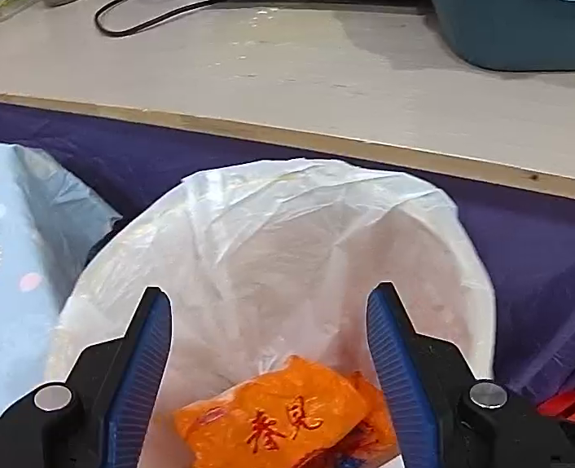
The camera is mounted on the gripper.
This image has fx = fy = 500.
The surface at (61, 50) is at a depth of five hundred ninety-three millimetres.
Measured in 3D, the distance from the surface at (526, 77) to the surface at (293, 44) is two hundred twenty-one millimetres.
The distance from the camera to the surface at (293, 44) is four hundred fifty-eight millimetres.
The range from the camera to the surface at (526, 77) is three hundred fifty-one millimetres.
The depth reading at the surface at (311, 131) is three hundred fifty-three millimetres.
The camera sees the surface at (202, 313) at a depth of three hundred eighty-three millimetres.
